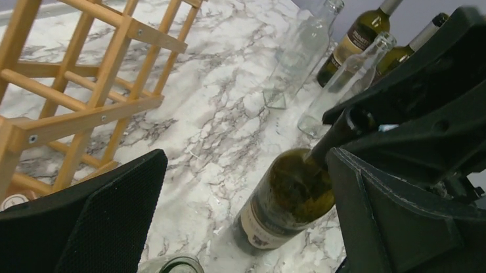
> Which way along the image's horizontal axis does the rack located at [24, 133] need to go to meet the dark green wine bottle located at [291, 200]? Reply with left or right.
right
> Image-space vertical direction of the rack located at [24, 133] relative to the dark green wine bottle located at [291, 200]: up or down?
up
